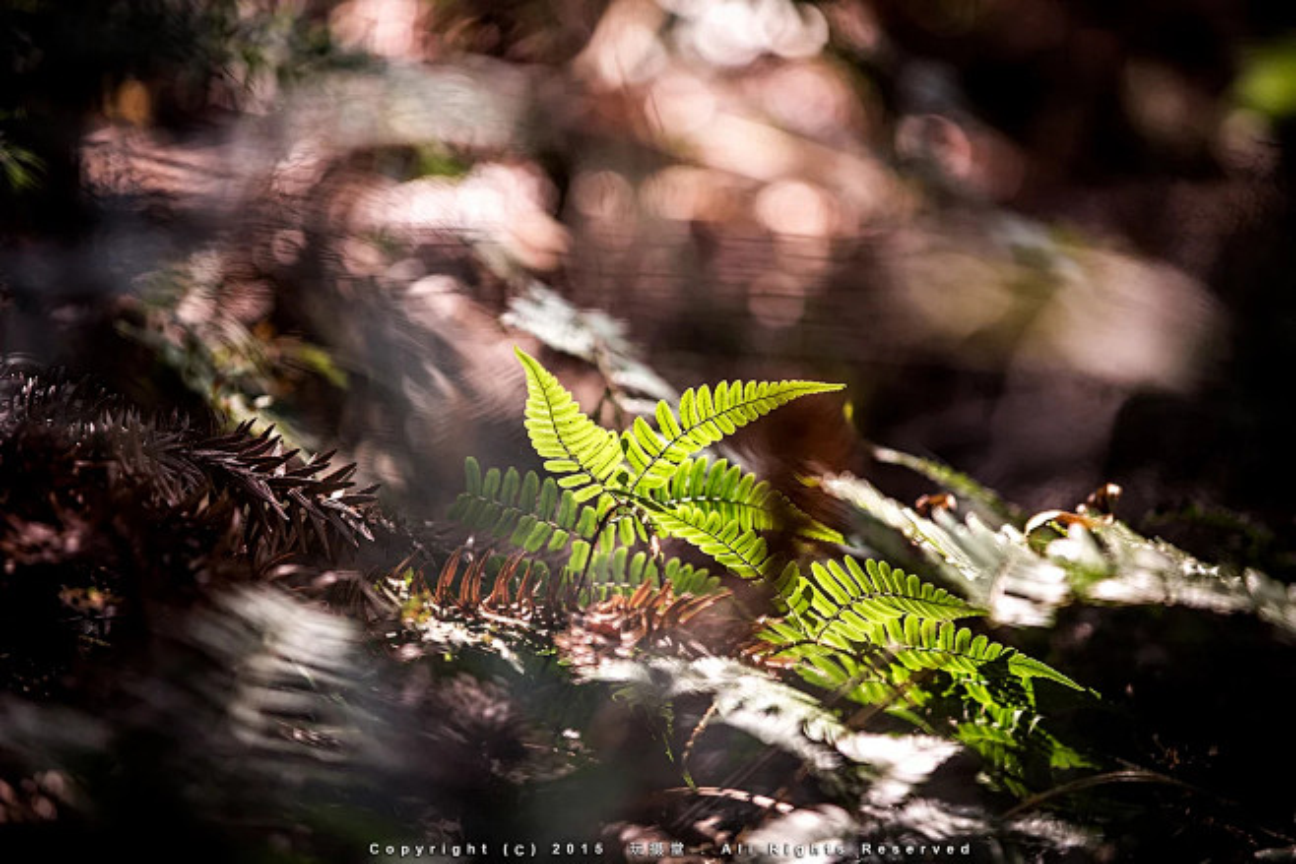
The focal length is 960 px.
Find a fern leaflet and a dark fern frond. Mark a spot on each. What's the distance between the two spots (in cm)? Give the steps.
Fern leaflet: at (704, 424), depth ~ 28.0 cm
Dark fern frond: at (735, 498), depth ~ 28.5 cm
Difference in the image plane ~ 2.4 cm
Depth difference = 28.5 - 28.0 = 0.5 cm
Straight-line distance = sqrt(difference in the image plane**2 + depth difference**2) = sqrt(2.4**2 + 0.5**2) = 2.5 cm
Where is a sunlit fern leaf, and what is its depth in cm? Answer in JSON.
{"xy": [958, 652], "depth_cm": 27.2}
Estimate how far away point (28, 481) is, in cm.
22.9
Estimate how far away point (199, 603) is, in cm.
22.1
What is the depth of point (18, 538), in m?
0.218
